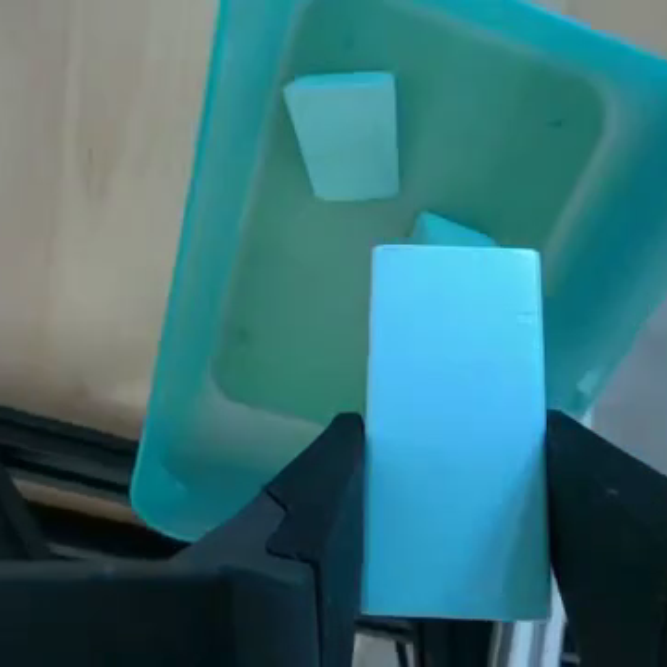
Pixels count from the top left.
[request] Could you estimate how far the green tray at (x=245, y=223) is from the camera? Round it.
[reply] 20 centimeters
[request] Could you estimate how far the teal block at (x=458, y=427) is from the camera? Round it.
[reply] 9 centimeters
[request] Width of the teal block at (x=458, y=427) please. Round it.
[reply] 3 centimeters
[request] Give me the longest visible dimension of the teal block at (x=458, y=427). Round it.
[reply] 6 centimeters
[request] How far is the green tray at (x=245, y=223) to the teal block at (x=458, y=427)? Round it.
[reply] 13 centimeters
